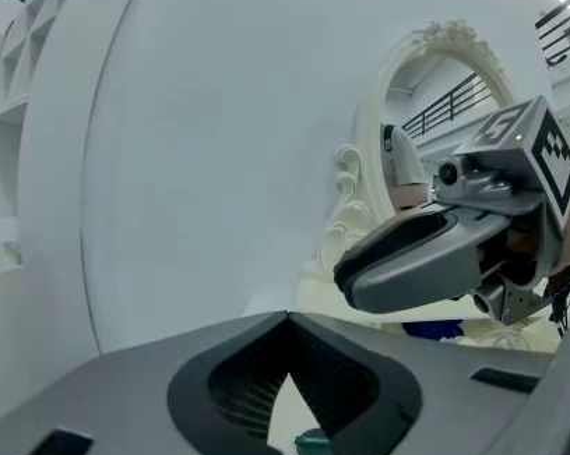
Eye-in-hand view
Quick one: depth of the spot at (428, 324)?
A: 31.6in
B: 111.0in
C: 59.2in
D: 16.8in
D
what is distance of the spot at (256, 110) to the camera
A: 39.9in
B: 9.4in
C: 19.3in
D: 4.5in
C
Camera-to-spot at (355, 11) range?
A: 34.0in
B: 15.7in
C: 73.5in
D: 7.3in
B
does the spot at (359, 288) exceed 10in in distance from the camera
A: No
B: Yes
A
